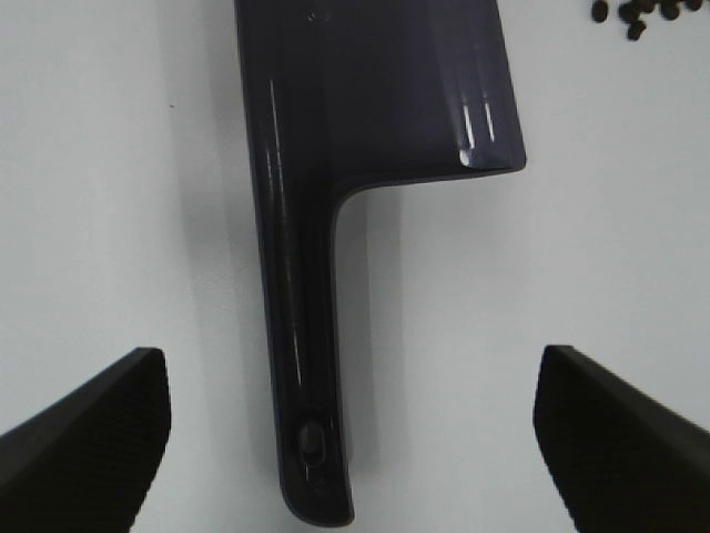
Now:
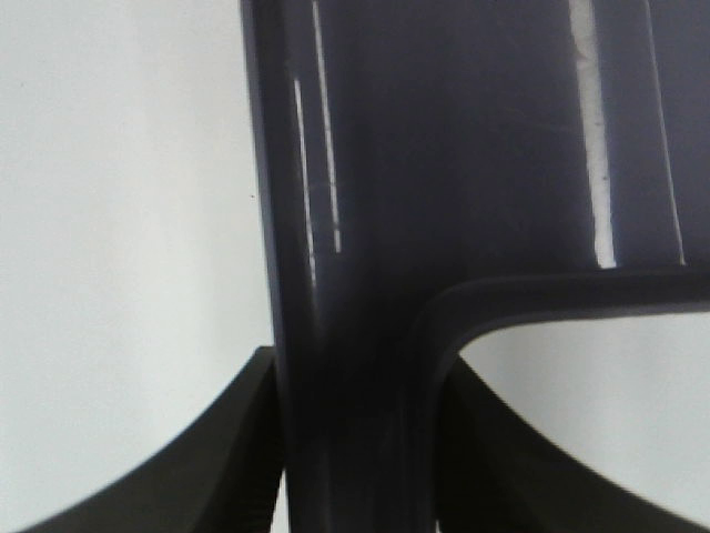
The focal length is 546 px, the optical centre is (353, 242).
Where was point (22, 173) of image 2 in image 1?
out of view
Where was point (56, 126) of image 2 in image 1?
out of view
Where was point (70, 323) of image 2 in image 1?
out of view
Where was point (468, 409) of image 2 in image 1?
on the gripper
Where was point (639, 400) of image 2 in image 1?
[492, 300]
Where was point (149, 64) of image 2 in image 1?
out of view
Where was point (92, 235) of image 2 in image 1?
out of view
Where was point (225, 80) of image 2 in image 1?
out of view
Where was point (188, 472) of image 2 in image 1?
on the gripper
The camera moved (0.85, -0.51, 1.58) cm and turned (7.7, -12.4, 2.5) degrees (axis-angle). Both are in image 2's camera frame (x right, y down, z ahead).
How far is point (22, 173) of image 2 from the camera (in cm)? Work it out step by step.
Same point in image 1: out of view, so can't triangulate
Depth ≈ 21.4 cm
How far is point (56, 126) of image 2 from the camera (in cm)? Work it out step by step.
Same point in image 1: out of view, so can't triangulate
Depth ≈ 21.1 cm
